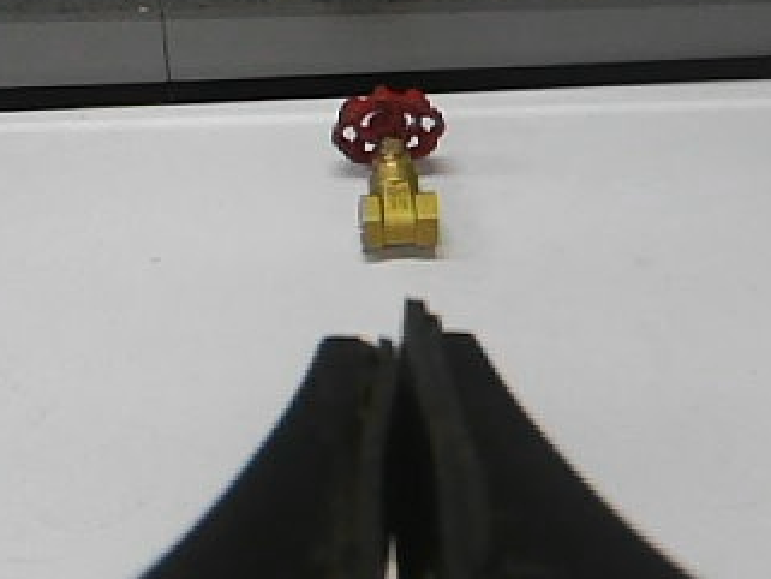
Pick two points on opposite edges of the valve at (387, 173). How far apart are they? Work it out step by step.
Real span: about 7.5 cm
Endpoints: (387, 87), (387, 248)
Apparent span = 248 - 87 = 161 px
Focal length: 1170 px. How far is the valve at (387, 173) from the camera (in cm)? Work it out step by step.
Depth = focal length * real span / apparent span = 1170 * 7.5 / 161 = 54.5 cm
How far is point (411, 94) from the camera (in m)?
0.533
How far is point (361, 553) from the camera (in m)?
0.079
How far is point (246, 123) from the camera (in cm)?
59.0
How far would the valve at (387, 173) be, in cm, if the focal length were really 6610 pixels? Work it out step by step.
Depth = focal length * real span / apparent span = 6610 * 7.5 / 161 = 307.9 cm
